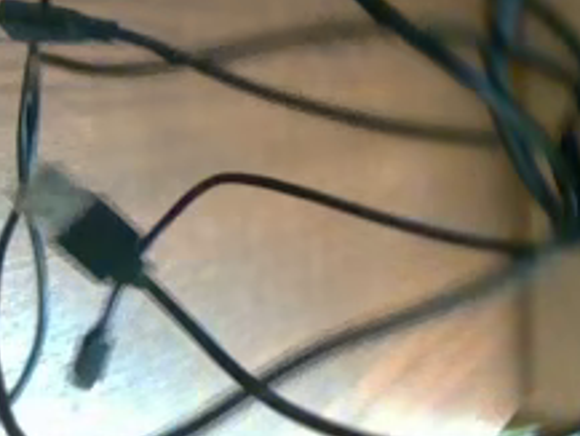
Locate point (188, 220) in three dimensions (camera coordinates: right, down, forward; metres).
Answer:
(-0.051, 0.001, 0.430)

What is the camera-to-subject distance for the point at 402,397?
0.668 meters

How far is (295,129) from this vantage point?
0.513m

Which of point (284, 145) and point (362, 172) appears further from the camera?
point (362, 172)

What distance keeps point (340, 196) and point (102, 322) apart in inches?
8.98

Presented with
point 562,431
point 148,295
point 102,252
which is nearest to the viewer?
point 102,252

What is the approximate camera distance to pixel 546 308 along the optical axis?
946mm

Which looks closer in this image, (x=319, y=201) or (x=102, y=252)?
(x=102, y=252)

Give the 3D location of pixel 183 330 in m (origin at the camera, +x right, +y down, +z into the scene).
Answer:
(-0.054, 0.055, 0.429)

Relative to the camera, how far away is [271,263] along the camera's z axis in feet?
1.636

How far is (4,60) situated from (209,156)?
0.458 ft

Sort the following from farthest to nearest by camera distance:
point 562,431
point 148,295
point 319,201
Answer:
1. point 562,431
2. point 319,201
3. point 148,295

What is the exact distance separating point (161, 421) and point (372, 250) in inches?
9.36

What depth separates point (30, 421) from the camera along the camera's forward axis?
0.346 meters

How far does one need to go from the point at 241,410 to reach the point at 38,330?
16.1 centimetres

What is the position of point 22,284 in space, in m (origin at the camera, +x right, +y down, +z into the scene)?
(-0.107, 0.027, 0.339)

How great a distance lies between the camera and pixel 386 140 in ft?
2.047

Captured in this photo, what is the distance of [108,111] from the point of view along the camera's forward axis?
376 mm

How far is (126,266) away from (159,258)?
0.88 inches

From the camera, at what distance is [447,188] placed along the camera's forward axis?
0.730m

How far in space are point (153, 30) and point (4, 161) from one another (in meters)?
0.109

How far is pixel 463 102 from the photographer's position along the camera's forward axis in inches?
29.68

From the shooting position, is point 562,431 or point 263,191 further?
point 562,431
